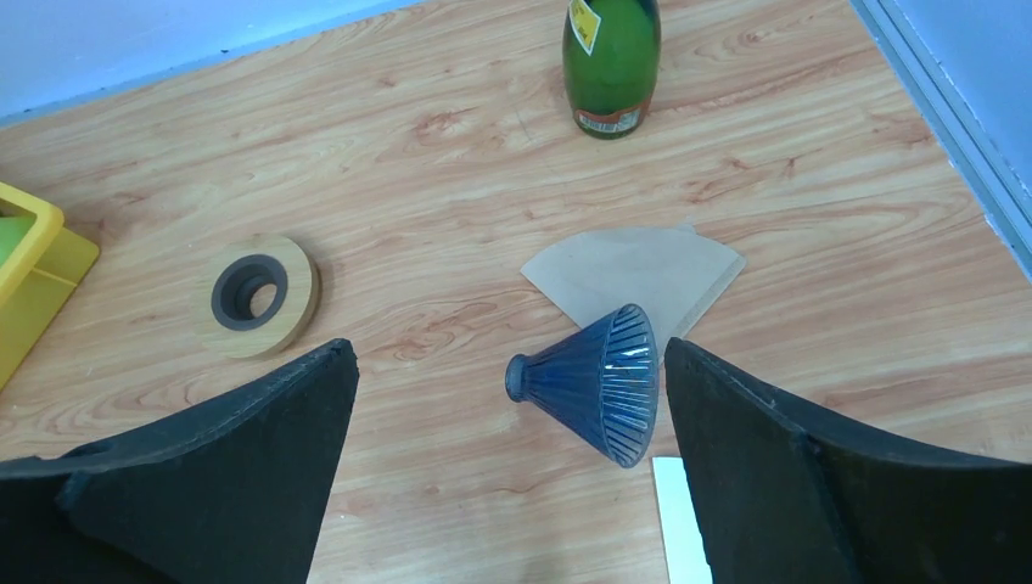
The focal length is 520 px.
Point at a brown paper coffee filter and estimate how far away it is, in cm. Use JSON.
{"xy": [633, 274], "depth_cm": 37.3}
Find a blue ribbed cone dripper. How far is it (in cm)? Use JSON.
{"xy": [598, 383], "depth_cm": 28.2}
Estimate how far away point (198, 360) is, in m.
0.41
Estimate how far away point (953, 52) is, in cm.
40.8
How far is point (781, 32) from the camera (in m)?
0.43
